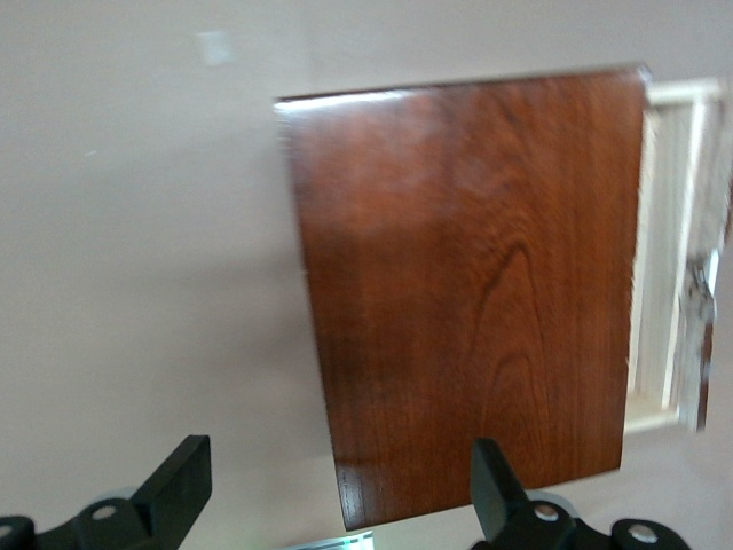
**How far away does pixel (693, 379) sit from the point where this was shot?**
About 42.0 cm

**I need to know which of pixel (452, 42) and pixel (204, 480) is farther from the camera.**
Pixel (452, 42)

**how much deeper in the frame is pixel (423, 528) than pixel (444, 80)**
About 16.4 cm

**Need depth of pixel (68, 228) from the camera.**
About 46.6 cm

